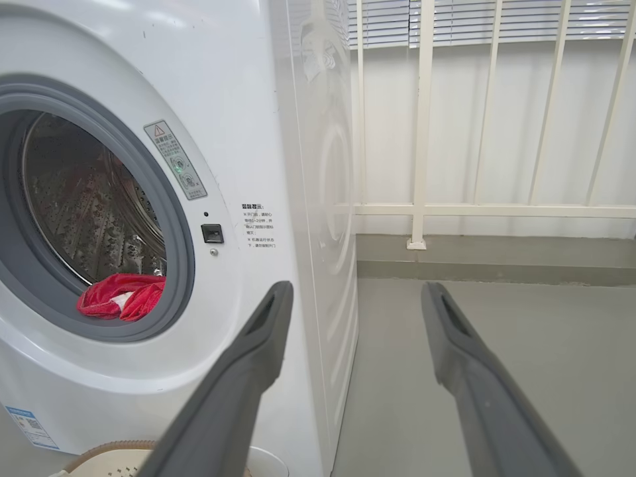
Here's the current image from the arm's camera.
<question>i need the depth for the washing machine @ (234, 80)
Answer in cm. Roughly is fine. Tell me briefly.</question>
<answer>The depth of the washing machine @ (234, 80) is 29 centimeters.</answer>
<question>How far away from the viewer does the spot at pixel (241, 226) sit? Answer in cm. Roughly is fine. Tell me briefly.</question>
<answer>In this image, the depth of the spot at pixel (241, 226) is roughly 34 centimeters.</answer>
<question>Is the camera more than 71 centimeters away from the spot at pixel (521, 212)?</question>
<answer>Yes</answer>
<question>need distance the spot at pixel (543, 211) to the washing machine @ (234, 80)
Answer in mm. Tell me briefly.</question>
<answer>distance from the spot at pixel (543, 211) to the washing machine @ (234, 80) is roughly 1227 millimeters</answer>
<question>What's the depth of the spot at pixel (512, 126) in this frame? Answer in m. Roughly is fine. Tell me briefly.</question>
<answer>The spot at pixel (512, 126) sits 1.15 meters from the camera.</answer>
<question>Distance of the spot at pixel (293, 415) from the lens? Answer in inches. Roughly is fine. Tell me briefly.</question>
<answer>The spot at pixel (293, 415) sits 17 inches from the camera.</answer>
